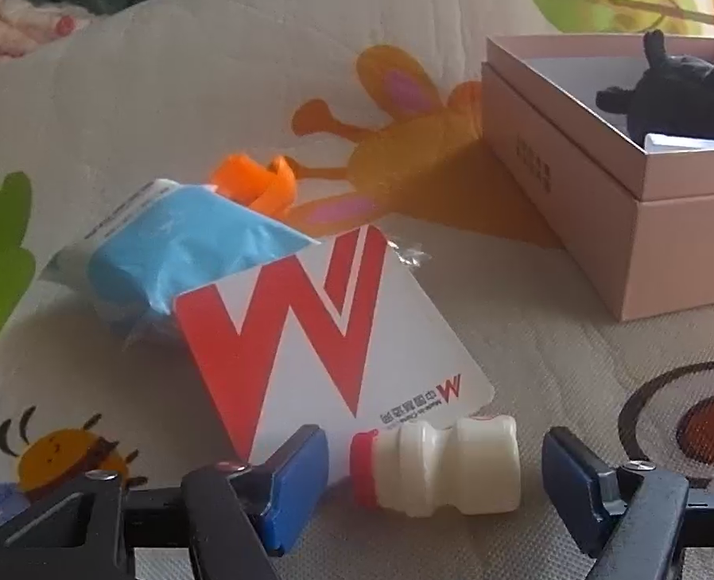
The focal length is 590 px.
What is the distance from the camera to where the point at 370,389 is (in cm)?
18.2

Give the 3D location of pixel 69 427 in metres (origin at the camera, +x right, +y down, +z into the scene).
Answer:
(-0.110, 0.051, 0.203)

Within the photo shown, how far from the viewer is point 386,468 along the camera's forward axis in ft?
0.489

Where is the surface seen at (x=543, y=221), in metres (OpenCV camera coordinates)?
(0.090, -0.034, 0.278)

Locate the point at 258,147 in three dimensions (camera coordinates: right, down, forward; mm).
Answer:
(-63, -89, 367)

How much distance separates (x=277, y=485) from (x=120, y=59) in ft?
1.202

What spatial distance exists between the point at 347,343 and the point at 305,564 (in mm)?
71

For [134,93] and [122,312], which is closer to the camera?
[122,312]

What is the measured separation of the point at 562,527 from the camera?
0.145 metres

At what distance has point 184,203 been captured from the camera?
23.1cm

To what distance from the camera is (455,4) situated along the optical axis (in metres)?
0.397

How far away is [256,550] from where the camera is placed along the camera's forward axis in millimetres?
75

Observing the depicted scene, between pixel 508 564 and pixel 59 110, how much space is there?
1.262 feet

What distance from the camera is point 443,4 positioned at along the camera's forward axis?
0.396 meters

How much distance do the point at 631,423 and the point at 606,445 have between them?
1.4 cm

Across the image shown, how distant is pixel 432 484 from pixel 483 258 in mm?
134

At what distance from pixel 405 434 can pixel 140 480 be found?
92mm

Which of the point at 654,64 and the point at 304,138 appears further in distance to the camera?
the point at 304,138

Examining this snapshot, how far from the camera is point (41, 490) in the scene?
0.582 feet

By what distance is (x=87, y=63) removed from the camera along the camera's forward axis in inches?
14.56

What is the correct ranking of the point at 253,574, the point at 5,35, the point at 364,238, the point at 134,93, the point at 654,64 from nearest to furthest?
the point at 253,574 < the point at 364,238 < the point at 654,64 < the point at 134,93 < the point at 5,35

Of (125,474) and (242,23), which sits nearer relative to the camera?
(125,474)

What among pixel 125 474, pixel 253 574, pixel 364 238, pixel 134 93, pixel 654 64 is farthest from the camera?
pixel 134 93
